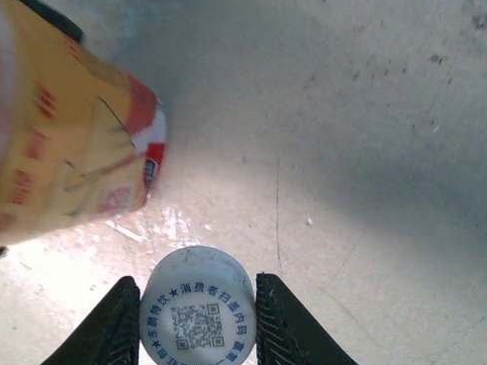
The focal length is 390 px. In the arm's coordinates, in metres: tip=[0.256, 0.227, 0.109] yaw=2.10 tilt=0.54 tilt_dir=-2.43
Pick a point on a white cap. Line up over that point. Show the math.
White cap: pixel (197, 325)
Going straight down, the gripper lands at: (199, 295)
Gap right in the image ~ 0.000 m
Gap up in the image ~ -0.007 m
Image right, in the arm's axes = (cos(yaw), sin(yaw)) = (cos(2.10), sin(2.10)) = (-0.505, 0.863)
Image up, in the arm's axes = (-sin(yaw), cos(yaw)) = (-0.863, -0.505)
Move = gap right * image right + gap up * image up = 0.000 * (-0.505, 0.863) + (-0.007) * (-0.863, -0.505) = (0.006, 0.004) m
Target = tip + move = (0.256, 0.227) + (0.006, 0.004) = (0.262, 0.231) m
Distance to move = sqrt(0.006**2 + 0.004**2) = 0.007 m
Lined up to begin with (within 0.02 m)? 0.007 < 0.02, so yes
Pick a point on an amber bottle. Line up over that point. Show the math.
Amber bottle: pixel (5, 155)
Going straight down, the gripper lands at: (199, 295)
Gap right in the image ~ -0.032 m
Gap up in the image ~ 0.033 m
Image right, in the arm's axes = (cos(yaw), sin(yaw)) = (cos(2.10), sin(2.10)) = (-0.505, 0.863)
Image up, in the arm's axes = (-sin(yaw), cos(yaw)) = (-0.863, -0.505)
Move = gap right * image right + gap up * image up = -0.032 * (-0.505, 0.863) + 0.033 * (-0.863, -0.505) = (-0.012, -0.044) m
Target = tip + move = (0.256, 0.227) + (-0.012, -0.044) = (0.244, 0.183) m
Distance to move = sqrt((-0.012)**2 + (-0.044)**2) = 0.046 m
Lined up to begin with (within 0.02 m)? 0.046 >= 0.02, so no
